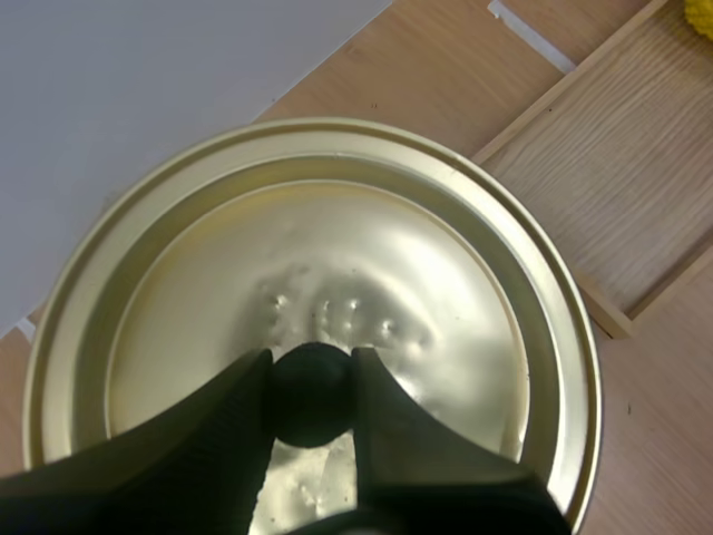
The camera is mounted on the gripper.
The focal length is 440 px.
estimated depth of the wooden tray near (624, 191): 311 mm
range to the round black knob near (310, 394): 115 mm
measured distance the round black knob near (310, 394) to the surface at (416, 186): 73 mm
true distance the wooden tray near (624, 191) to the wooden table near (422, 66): 181 mm
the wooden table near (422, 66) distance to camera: 349 mm
